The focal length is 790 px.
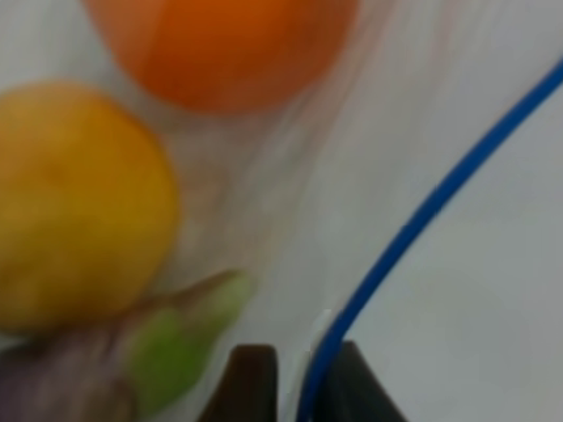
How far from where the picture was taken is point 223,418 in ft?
0.319

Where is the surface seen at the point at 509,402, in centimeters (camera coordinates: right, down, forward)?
(5.7, 4.8, 20.1)

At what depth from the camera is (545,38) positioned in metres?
0.220

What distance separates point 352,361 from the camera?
4.55 inches

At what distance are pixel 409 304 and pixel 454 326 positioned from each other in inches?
0.54

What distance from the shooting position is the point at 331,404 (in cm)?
10.3

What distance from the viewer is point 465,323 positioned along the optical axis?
0.211 metres

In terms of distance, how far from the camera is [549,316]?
0.664ft

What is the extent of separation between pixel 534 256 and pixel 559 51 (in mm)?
57

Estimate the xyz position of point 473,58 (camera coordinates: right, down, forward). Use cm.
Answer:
(5.4, -4.3, 22.5)

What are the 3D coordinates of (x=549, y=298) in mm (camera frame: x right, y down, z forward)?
(68, 22, 204)

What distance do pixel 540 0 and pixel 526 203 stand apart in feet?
0.187

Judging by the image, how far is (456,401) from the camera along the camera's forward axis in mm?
207

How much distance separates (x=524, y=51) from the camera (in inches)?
8.69

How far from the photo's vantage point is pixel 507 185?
21.6 centimetres
